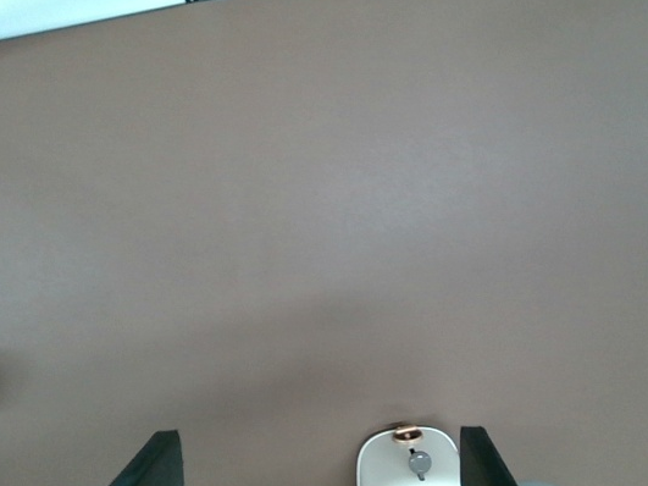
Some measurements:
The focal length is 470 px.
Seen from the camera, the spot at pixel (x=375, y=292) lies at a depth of 63 centimetres.
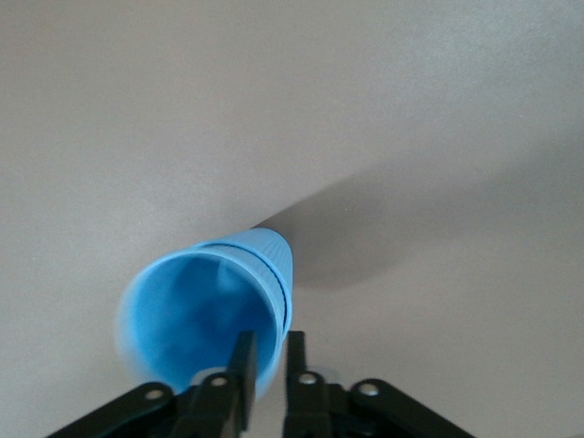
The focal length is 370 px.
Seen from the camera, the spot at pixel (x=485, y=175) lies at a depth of 27 centimetres.
